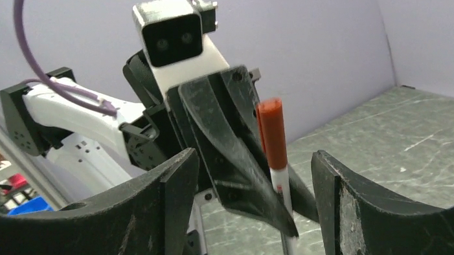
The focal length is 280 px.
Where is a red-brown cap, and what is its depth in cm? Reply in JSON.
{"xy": [269, 110], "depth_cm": 13.3}
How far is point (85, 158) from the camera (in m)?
0.447
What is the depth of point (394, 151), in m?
0.636
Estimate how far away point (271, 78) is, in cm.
80.1
